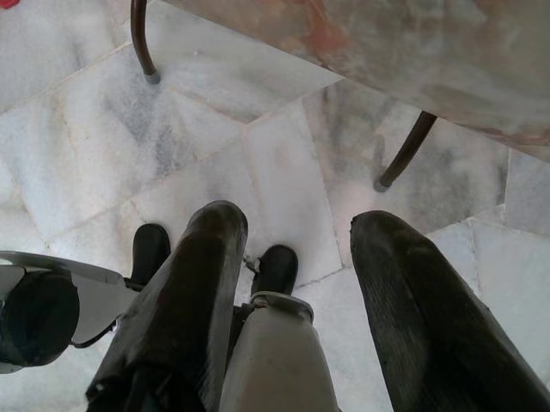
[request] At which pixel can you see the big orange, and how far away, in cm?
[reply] not found
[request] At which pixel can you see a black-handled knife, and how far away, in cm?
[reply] can't see any black-handled knife
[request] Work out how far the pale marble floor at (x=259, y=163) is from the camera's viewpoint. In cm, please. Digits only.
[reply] 65.2
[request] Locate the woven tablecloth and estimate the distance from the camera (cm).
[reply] not found
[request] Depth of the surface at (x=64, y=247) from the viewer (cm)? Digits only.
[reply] 69.2
